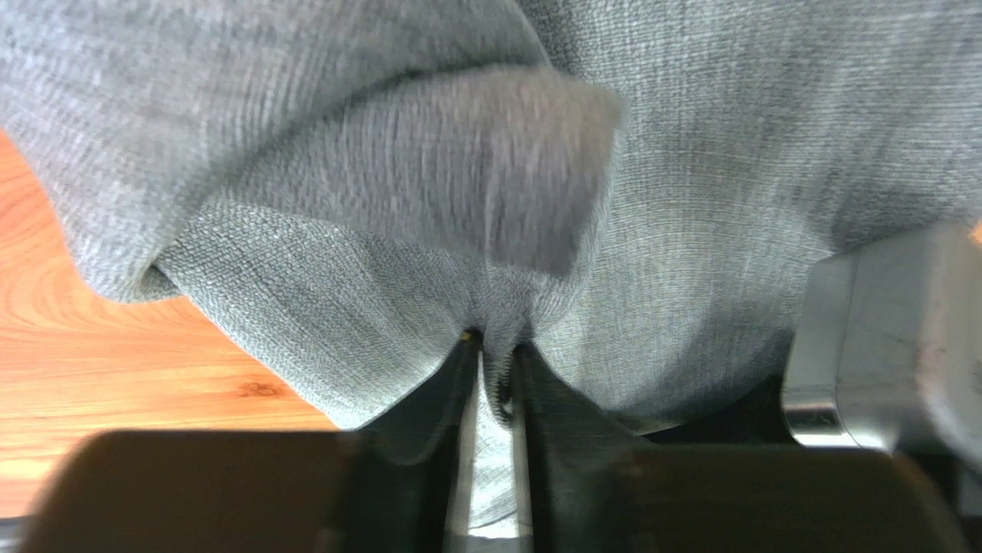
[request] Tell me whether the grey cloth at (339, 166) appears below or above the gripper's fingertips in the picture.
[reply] above
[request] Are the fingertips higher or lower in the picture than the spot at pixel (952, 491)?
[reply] higher
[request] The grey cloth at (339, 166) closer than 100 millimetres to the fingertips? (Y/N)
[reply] Y
